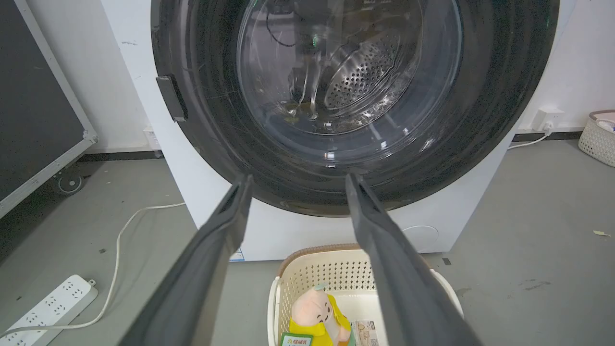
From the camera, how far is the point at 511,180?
831 millimetres

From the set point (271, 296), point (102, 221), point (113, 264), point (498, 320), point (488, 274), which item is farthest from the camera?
point (102, 221)

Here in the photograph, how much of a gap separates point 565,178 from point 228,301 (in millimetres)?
1217

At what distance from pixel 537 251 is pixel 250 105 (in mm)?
826

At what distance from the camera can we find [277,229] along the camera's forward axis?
20.57 inches

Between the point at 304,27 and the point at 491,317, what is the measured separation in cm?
69.0

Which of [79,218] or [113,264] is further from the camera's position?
[79,218]

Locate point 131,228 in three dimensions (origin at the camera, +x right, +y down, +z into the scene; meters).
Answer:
(-0.566, 0.196, 0.753)

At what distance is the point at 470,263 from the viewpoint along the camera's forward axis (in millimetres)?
599

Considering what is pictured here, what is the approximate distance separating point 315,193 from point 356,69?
215mm

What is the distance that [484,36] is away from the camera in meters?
0.28

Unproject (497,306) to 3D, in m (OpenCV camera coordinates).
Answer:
(0.438, 0.315, 0.511)

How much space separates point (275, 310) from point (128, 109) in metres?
0.98

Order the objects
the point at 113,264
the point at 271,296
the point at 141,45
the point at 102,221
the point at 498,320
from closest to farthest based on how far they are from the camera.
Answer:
the point at 141,45 → the point at 271,296 → the point at 498,320 → the point at 113,264 → the point at 102,221

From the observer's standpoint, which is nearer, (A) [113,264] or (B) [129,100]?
(A) [113,264]

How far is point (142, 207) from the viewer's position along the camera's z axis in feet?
2.72

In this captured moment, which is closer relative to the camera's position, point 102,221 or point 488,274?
point 488,274

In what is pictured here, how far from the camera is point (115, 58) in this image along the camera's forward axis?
81.1cm

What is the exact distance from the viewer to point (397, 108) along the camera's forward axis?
40.1 centimetres

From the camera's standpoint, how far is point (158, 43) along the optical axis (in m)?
0.27

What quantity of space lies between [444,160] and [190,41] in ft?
1.30

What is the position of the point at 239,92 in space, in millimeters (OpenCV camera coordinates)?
(-98, -114, 350)

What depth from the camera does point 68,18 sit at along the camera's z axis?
72.8 cm
